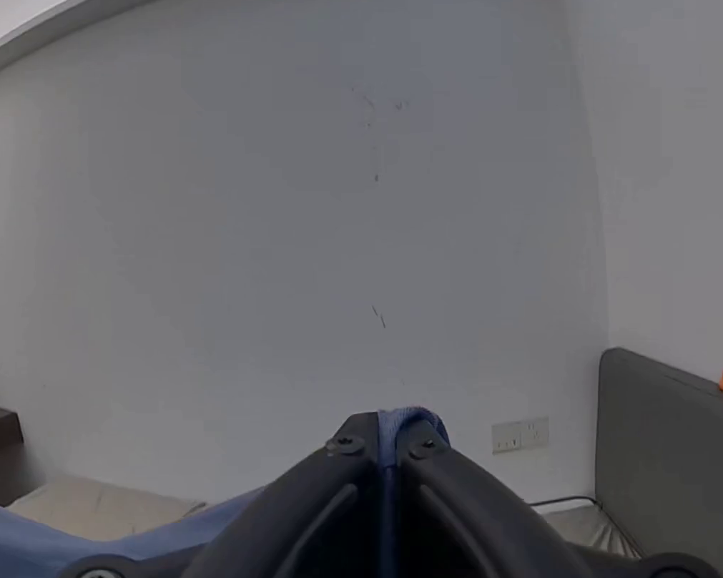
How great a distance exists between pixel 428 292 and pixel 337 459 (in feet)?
3.389

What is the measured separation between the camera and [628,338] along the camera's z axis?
0.933m

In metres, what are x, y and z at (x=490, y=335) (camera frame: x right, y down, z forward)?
(0.356, 0.133, 1.090)

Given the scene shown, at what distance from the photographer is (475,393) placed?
3.616ft

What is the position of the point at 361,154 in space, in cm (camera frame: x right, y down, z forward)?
(-0.2, -37.8, 110.5)

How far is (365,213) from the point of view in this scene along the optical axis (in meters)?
1.113

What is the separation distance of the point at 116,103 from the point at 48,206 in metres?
0.475

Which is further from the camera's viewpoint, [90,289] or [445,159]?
[90,289]

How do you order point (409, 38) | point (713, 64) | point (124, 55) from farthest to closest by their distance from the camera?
1. point (124, 55)
2. point (409, 38)
3. point (713, 64)

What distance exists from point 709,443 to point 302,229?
1.099 m

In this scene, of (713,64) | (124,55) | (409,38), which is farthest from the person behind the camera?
(124,55)

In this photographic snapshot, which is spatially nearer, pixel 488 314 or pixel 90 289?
pixel 488 314

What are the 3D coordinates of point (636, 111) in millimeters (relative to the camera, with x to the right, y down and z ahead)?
(657, -413, 755)

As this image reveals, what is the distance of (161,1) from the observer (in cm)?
115.5

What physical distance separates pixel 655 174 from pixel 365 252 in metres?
0.773

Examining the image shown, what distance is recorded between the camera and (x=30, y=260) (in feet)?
4.146

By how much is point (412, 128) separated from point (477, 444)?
93.6cm

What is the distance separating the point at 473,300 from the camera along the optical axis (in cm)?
109.1

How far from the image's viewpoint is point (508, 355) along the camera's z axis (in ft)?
3.564

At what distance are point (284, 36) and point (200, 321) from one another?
3.056 ft

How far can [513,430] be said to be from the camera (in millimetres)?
1094

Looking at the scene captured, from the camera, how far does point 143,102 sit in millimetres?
1176

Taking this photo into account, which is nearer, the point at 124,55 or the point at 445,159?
the point at 445,159
